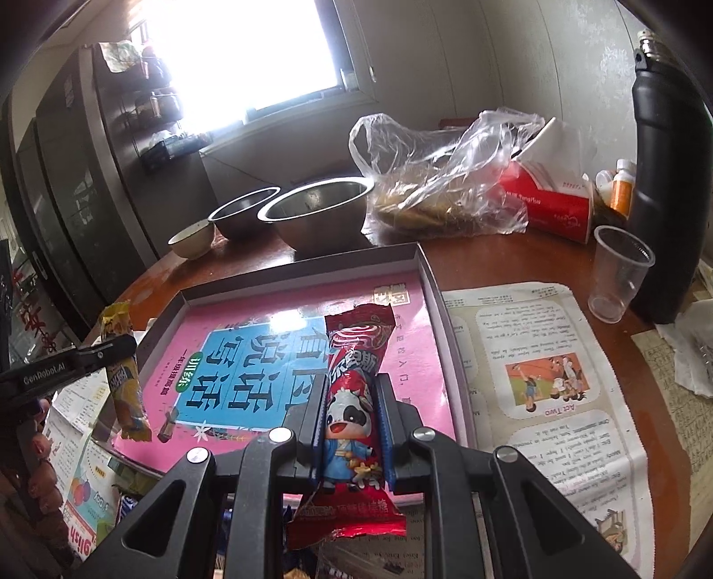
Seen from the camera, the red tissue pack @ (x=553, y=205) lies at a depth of 27cm.
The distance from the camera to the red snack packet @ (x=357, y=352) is 12cm.
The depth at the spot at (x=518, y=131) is 20cm.
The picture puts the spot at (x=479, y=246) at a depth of 31cm.
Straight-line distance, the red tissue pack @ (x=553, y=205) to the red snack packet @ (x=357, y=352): 34cm.
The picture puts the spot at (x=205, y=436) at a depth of 17cm.
